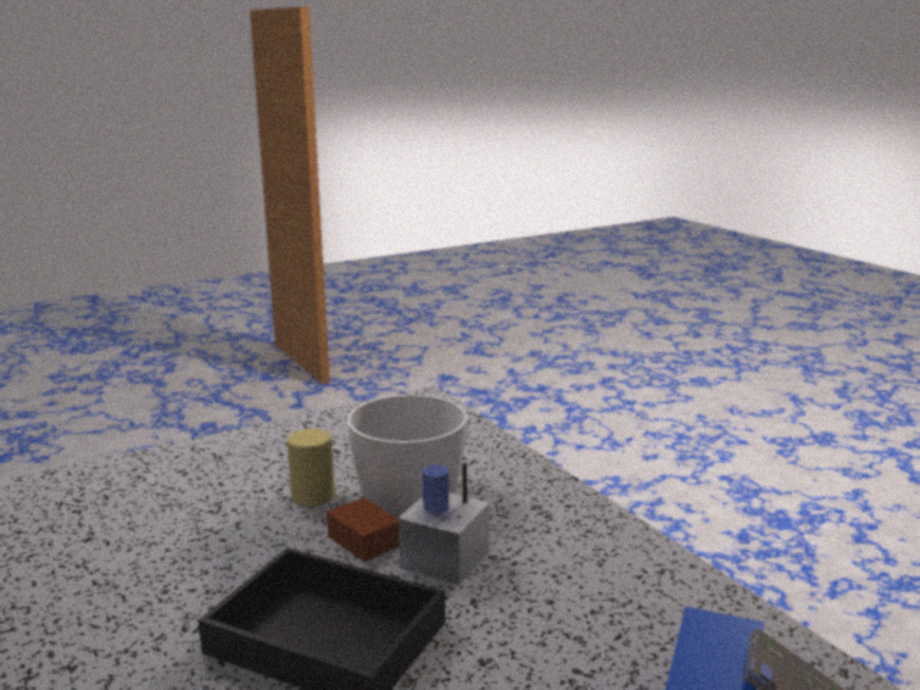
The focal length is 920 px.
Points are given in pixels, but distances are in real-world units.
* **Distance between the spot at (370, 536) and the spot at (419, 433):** 18.9 cm
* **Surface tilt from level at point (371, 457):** 84°
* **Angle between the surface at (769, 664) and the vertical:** 60°
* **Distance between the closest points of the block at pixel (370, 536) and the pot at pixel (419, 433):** 1.5 cm
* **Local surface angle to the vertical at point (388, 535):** 1°
